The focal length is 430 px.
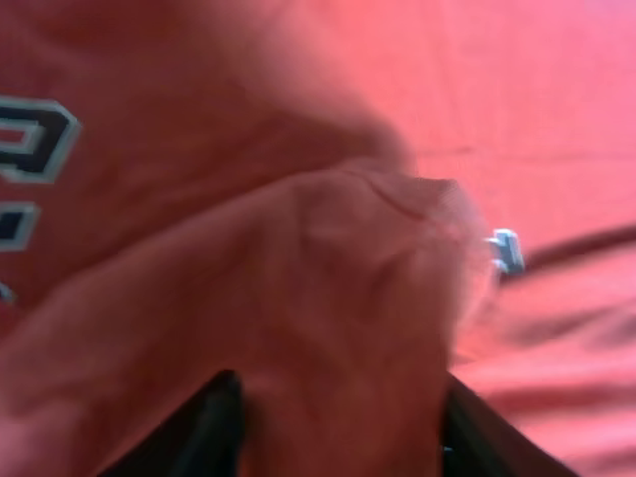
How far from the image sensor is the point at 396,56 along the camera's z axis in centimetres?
15.5

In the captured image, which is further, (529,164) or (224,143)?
(529,164)

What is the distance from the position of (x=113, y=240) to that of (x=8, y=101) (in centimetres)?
4.4

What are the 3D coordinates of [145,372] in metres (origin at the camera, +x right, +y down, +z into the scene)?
(-0.048, 0.037, 0.120)

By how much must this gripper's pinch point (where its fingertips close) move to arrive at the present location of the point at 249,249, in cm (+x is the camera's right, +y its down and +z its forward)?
(-2.2, -3.1, 3.3)

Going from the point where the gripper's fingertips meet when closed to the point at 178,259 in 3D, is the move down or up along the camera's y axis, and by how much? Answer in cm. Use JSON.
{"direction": "up", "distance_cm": 2.8}

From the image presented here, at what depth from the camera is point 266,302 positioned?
0.404 ft

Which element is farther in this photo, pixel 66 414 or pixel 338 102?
pixel 338 102

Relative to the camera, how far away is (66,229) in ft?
0.382

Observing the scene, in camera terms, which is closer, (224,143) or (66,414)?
(66,414)

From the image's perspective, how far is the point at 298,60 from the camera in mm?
142

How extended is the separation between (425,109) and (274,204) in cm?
7.2

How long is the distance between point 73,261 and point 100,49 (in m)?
0.059

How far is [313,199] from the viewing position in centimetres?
13.3

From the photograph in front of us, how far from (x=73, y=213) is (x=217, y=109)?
0.167 feet

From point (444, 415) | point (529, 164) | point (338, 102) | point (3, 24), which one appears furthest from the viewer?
point (529, 164)

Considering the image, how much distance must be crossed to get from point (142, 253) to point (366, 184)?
71 mm

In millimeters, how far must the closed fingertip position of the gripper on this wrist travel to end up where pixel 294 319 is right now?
27

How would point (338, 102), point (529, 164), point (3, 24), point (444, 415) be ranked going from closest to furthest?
point (444, 415)
point (3, 24)
point (338, 102)
point (529, 164)

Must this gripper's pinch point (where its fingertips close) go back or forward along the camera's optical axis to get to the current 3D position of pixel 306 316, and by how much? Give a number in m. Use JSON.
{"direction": "forward", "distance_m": 0.022}

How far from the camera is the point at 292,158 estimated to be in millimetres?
142

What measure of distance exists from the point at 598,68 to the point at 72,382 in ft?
0.792

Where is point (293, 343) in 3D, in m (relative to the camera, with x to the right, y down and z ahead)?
(-0.006, 0.028, 0.114)

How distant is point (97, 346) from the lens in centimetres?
11.6

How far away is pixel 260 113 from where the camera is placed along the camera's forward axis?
0.138 m

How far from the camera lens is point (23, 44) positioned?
0.114m

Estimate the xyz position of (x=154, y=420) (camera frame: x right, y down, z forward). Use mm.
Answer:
(-46, 51, 121)
